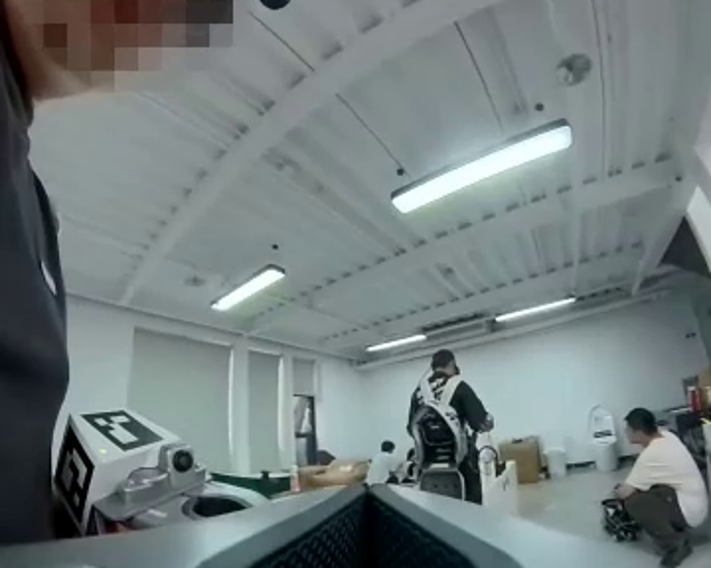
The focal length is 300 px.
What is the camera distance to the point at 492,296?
4221 mm

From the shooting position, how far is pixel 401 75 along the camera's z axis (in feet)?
5.065

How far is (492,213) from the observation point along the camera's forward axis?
267.8 cm

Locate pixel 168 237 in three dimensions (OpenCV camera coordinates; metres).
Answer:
(-1.554, -0.430, 2.326)

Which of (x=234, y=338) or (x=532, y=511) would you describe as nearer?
(x=532, y=511)

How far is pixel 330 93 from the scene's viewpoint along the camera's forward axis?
1446 millimetres

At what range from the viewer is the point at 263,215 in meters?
2.540

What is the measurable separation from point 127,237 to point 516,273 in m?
4.519

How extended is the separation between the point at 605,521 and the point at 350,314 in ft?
13.655

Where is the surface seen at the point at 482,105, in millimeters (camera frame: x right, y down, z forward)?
(768, -1143, 1692)

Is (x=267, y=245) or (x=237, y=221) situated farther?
(x=267, y=245)

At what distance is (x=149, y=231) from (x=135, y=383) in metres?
2.107

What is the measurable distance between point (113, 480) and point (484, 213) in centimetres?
298.3

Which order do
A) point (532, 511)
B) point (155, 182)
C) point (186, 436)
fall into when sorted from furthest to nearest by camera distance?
point (186, 436) > point (532, 511) > point (155, 182)

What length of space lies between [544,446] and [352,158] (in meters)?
4.979

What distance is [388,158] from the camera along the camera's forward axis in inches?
82.40

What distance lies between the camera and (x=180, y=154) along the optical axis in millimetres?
1855

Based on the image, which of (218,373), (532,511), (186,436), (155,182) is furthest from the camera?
(218,373)

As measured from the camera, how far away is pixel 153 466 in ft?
0.561

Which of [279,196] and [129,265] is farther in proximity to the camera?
[129,265]

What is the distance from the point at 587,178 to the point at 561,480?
4110 millimetres

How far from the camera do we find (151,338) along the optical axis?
3.632 meters

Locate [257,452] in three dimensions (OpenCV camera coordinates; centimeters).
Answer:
(-164.7, 270.2, 425.8)
